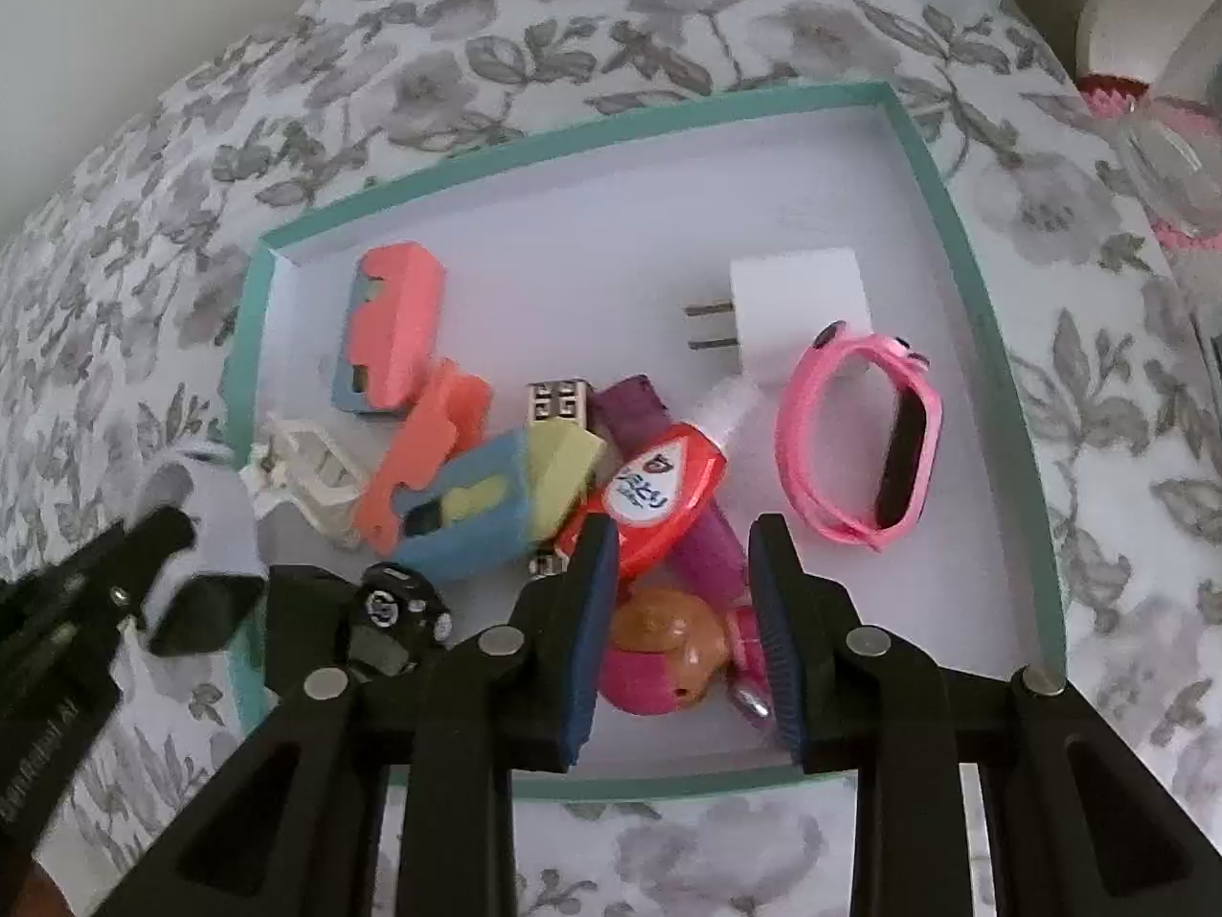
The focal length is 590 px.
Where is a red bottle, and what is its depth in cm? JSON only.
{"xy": [668, 480], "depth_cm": 16.1}
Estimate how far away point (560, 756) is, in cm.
6.4
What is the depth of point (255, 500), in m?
0.163
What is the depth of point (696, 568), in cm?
17.0
